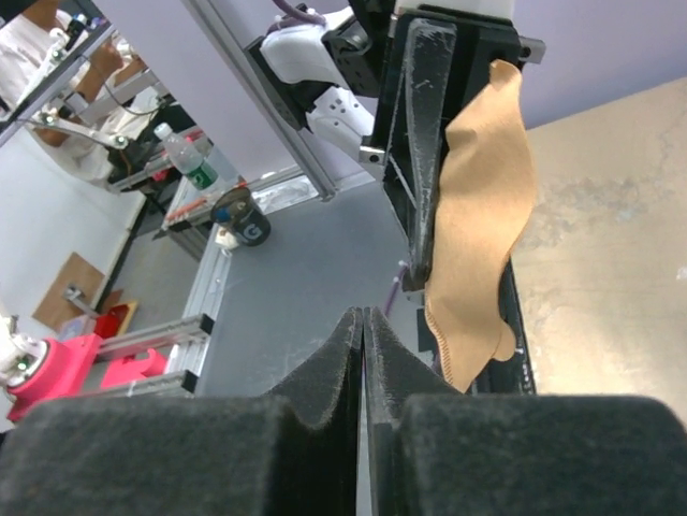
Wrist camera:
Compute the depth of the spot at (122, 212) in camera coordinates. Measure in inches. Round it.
That's 123 inches.
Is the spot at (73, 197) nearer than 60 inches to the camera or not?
Nope.
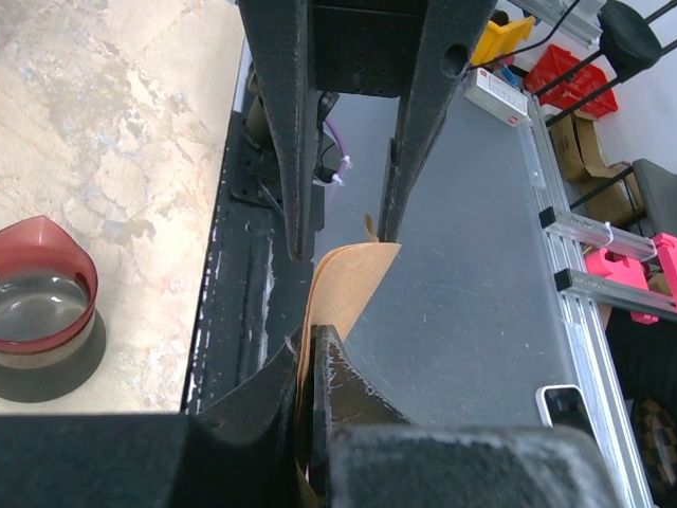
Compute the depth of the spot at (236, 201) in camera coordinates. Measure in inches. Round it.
That's 20 inches.
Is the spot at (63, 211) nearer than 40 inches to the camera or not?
Yep.
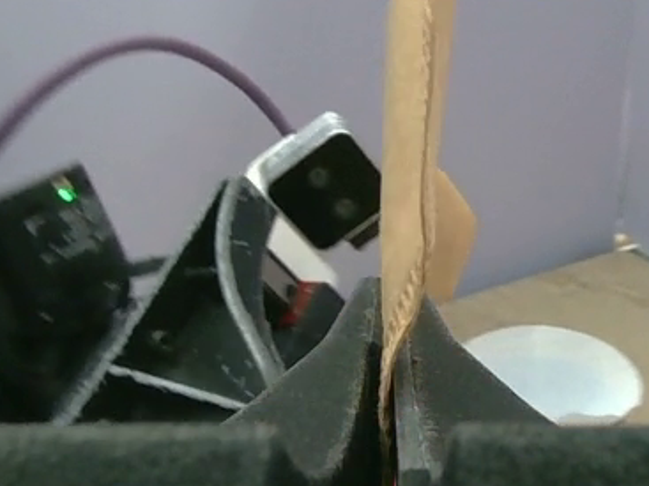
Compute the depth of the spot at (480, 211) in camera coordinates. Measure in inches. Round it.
That's 36 inches.
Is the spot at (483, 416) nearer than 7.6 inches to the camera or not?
Yep.
